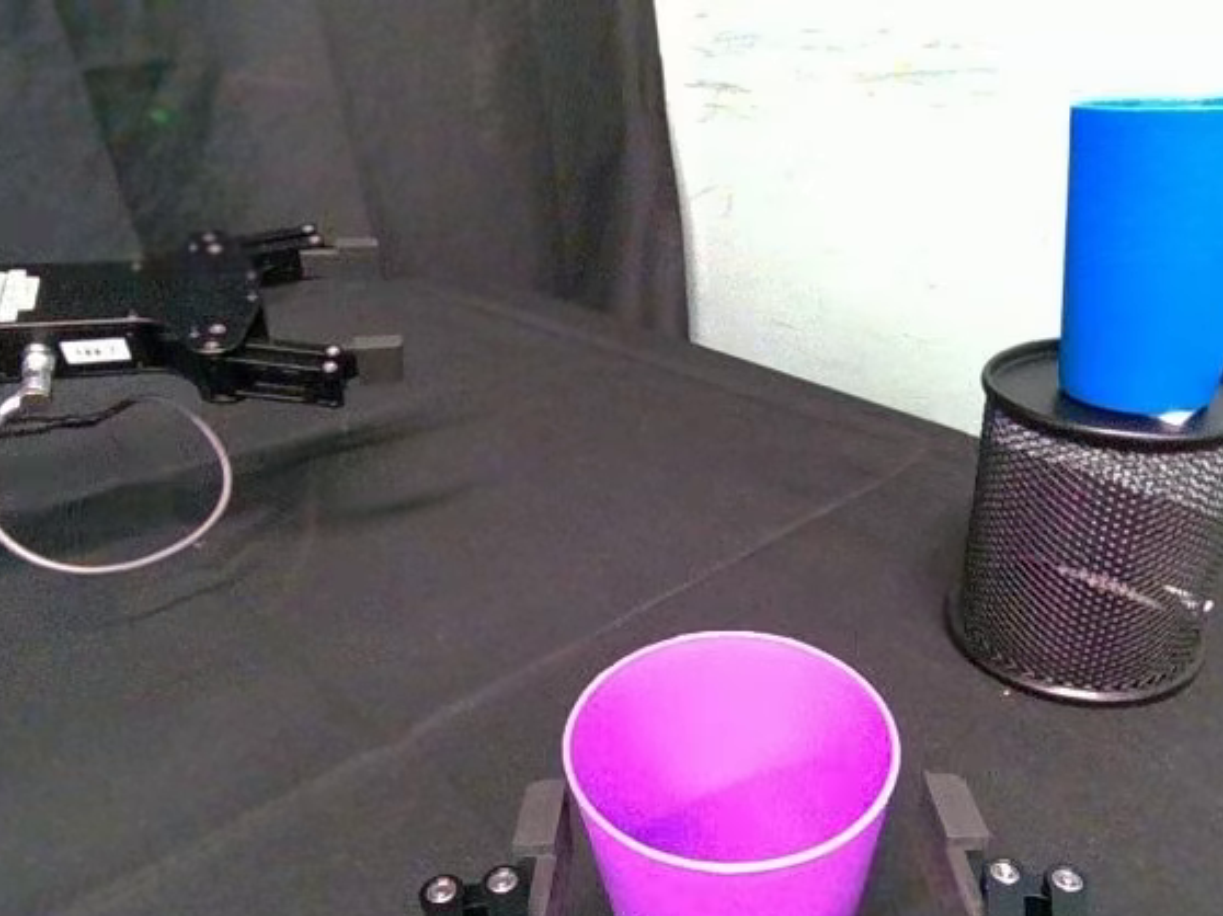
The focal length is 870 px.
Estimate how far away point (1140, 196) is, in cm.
22.3
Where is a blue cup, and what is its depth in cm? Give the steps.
Location: (1182, 185)
Edges: (1185, 412), (1201, 99)
Apparent size = √((1201 − 1185)² + (412 − 99)²) = 313 px
Physical size ≈ 8.5 cm
Distance = focal length × physical size ÷ apparent size = 870 × 8.5 ÷ 313 = 23.6 cm
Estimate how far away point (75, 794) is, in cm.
26.6
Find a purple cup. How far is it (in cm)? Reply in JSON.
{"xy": [730, 757], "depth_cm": 17.3}
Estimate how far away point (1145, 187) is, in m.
0.221
